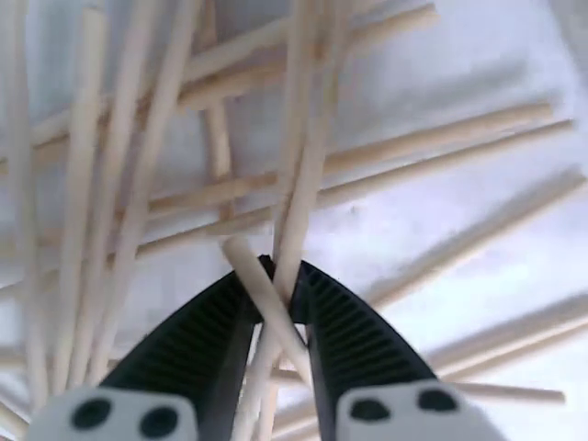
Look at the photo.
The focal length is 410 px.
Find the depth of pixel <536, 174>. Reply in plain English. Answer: From where the picture was taken, pixel <536, 174> is about 129 millimetres away.
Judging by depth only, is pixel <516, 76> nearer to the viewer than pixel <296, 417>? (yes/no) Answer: yes
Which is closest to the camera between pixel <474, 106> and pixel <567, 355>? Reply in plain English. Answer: Of pixel <474, 106> and pixel <567, 355>, the shallower in depth is pixel <474, 106>.
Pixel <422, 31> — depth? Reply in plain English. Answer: The estimated depth of pixel <422, 31> from the camera is 114 millimetres.
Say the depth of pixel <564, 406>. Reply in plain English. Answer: The camera sees pixel <564, 406> at a depth of 163 millimetres.
